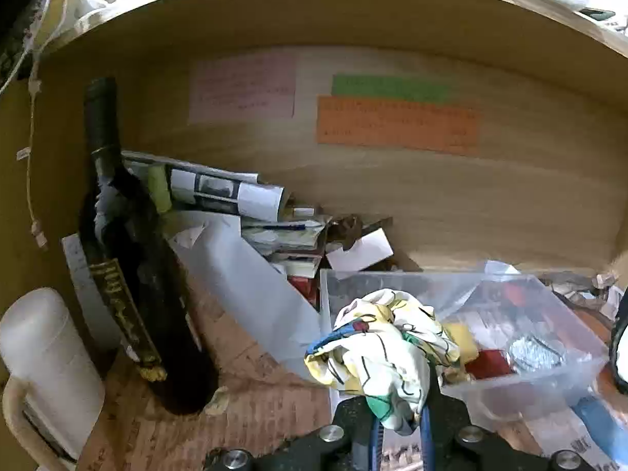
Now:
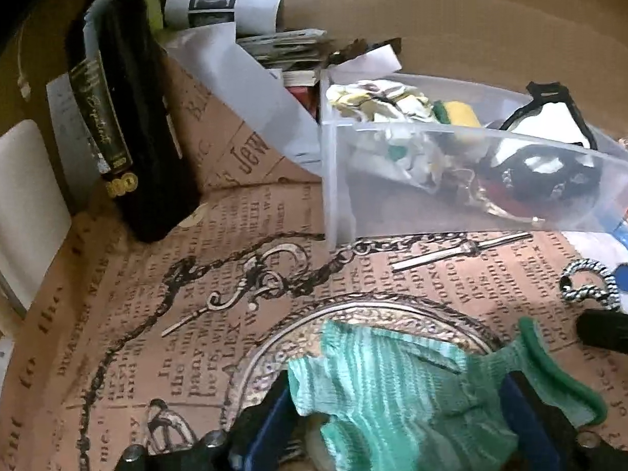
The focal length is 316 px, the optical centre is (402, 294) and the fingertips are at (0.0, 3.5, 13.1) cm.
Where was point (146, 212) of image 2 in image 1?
[174, 394]
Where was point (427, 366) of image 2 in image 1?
out of view
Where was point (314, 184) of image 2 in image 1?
[319, 388]
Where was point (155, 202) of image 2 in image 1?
[182, 388]
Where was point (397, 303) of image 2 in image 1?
out of view
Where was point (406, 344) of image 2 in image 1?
out of view
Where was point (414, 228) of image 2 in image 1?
[402, 443]
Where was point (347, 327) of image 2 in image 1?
out of view
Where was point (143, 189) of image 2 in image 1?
[171, 378]
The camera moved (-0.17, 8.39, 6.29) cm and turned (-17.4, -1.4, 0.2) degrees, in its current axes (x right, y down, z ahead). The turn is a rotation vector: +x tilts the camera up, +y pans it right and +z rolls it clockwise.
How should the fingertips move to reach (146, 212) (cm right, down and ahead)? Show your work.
Same point in image 1: (174, 394)
Lens distortion: too large to triangulate
Depth by eye ≈ 17.6 cm
Right of the camera ≈ -19.6 cm
Down from the camera ≈ -6.2 cm
From the fingertips = (right, down, depth) - fingertips = (-19.6, -6.2, 17.6) - (0.0, 3.5, 13.1) = (-19.6, -9.7, 4.5) cm
Between the fingers? no
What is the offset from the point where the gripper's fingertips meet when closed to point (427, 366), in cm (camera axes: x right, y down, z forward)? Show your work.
Same point in image 1: out of view, so can't triangulate
Depth by eye ≈ 10.5 cm
Right of the camera = (x - centre x) × depth / focal length = (427 - 402) × 10.5 / 316 = 0.8 cm
Down from the camera = (y - centre y) × depth / focal length = (366 - 294) × 10.5 / 316 = 2.4 cm
From the fingertips = (right, down, depth) - fingertips = (0.8, 2.4, 10.5) - (0.0, 3.5, 13.1) = (0.8, -1.1, -2.6) cm
Between the fingers? maybe
